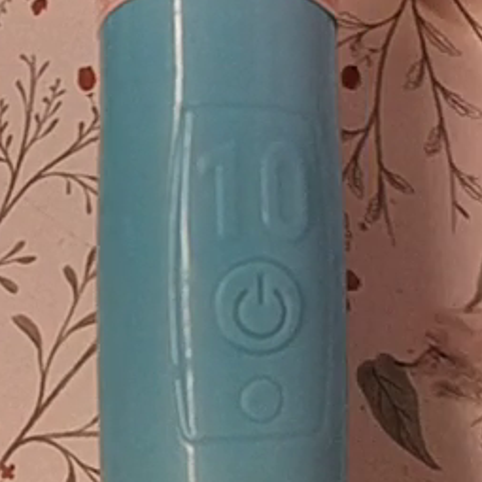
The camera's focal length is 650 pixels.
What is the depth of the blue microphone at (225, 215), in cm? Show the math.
Actual size ~ 3.1 cm
Endpoints: (99, 215), (343, 215)
Size in the image = 343 - 99 = 244 px
Distance = focal length * actual size / size in the image = 650 * 3.1 / 244 = 8.3 cm
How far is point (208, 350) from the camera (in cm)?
7.2
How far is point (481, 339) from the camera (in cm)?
15.2
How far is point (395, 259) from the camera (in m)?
0.16
